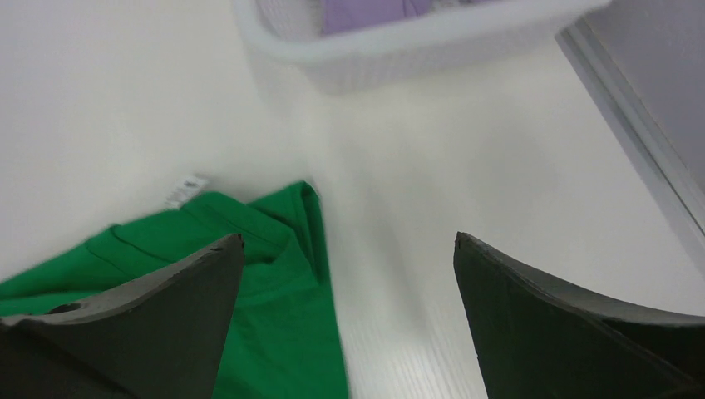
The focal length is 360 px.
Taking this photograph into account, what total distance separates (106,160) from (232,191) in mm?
109

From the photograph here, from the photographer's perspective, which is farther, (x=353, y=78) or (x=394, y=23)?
(x=353, y=78)

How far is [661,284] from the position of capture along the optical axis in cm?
25.5

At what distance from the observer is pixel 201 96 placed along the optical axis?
302 millimetres

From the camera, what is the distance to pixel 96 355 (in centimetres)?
6.4

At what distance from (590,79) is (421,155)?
166mm

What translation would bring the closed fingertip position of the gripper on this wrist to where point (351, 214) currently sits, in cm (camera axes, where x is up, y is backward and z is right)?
(0.7, -12.3, 0.2)

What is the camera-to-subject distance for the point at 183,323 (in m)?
0.096

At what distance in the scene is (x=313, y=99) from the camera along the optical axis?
0.298m

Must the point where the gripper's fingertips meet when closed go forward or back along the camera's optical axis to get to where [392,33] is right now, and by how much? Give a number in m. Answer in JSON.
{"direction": "forward", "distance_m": 0.046}

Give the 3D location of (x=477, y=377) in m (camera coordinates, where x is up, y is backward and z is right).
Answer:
(-0.120, -0.242, 0.086)

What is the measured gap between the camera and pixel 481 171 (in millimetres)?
280

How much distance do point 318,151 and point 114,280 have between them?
0.576 ft

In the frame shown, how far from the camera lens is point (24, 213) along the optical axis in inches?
10.98

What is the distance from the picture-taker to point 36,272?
0.839ft

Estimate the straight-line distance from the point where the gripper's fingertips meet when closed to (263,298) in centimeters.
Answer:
11.9

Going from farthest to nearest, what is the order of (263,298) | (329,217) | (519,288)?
1. (329,217)
2. (263,298)
3. (519,288)

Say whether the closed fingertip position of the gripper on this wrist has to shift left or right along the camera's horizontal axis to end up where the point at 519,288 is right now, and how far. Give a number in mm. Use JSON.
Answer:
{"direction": "right", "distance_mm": 45}

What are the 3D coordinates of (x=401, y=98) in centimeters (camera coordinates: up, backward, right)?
(8.5, -29.7, 4.2)

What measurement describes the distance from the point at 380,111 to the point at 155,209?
0.193 meters

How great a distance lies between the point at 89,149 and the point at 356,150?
219 millimetres

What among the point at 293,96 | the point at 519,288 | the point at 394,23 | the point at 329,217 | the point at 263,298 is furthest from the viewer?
the point at 293,96

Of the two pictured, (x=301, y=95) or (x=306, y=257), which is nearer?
(x=306, y=257)

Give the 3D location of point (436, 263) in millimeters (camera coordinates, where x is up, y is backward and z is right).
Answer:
(-46, -262, 63)

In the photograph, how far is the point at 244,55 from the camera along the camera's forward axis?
12.26 inches

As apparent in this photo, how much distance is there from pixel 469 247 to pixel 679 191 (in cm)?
26.3

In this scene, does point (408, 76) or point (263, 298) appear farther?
point (408, 76)
